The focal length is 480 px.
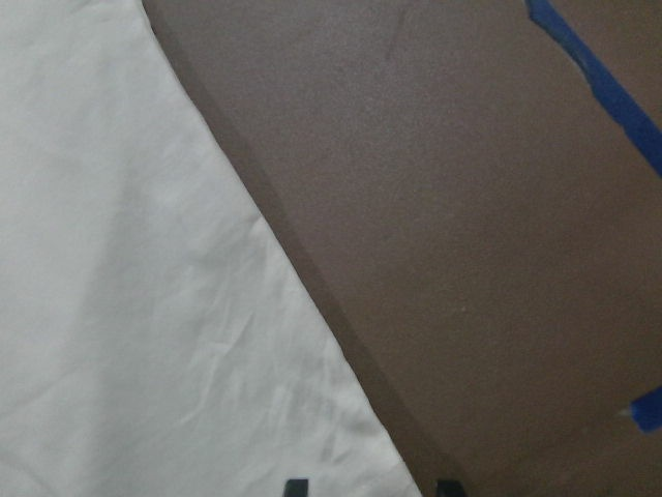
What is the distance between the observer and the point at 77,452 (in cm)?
18.7

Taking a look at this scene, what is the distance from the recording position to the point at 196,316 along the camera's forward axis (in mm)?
188

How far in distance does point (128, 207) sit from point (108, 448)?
9.7 centimetres

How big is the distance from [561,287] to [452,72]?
9.3cm

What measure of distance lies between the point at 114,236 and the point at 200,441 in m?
0.092

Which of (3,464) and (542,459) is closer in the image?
(542,459)

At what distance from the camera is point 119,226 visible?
0.204m

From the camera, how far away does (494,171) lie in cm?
17.9

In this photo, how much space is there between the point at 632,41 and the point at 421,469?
17.4 cm

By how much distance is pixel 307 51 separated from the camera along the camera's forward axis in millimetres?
208

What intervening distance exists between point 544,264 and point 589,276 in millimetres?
15

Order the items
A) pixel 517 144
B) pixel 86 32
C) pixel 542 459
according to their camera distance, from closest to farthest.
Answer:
pixel 542 459 → pixel 517 144 → pixel 86 32

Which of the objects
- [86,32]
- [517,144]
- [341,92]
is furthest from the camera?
[86,32]

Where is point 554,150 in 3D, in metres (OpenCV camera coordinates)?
(0.082, -0.035, 0.176)

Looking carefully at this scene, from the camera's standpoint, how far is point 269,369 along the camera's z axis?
17.8cm

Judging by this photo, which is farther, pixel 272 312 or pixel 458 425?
pixel 272 312

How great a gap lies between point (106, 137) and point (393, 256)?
0.142 m

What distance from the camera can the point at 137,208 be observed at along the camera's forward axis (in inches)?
8.06

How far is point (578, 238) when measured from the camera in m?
0.167

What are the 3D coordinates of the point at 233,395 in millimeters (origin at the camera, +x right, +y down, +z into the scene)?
(-37, 55, 179)

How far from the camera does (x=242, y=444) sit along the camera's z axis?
6.86 inches

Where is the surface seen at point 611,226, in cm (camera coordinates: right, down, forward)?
(9.7, -0.7, 16.6)

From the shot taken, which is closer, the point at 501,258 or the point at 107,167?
the point at 501,258
